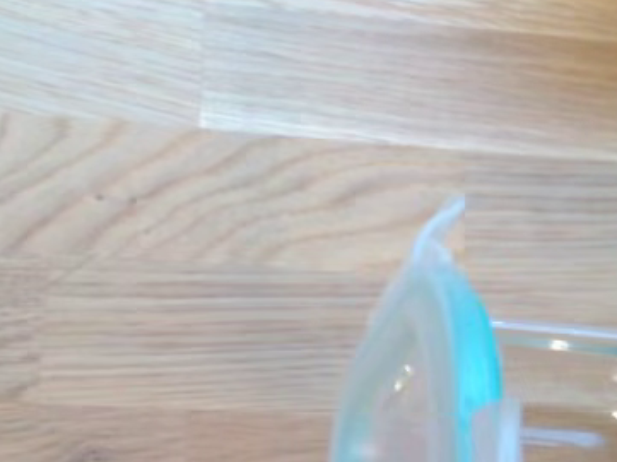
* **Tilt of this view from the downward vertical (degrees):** 20 degrees
